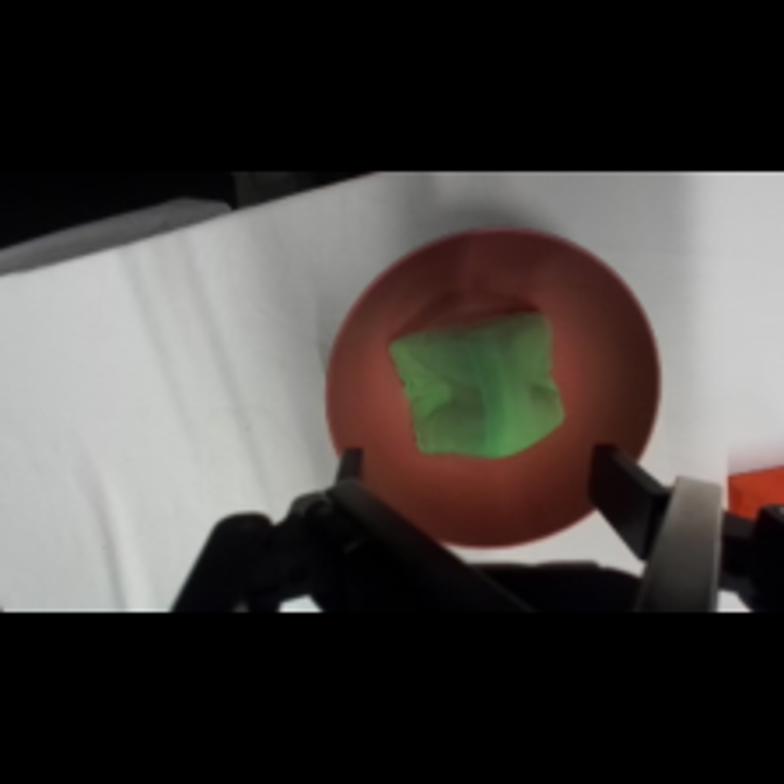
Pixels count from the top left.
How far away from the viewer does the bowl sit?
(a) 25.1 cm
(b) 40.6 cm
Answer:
(a) 25.1 cm
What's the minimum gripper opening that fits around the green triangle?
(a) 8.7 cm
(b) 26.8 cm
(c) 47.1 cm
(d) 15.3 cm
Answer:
(a) 8.7 cm
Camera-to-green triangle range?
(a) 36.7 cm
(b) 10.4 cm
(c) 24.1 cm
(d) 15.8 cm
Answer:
(c) 24.1 cm
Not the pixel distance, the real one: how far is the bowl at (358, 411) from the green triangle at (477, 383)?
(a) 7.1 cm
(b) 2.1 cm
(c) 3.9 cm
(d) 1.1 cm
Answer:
(a) 7.1 cm
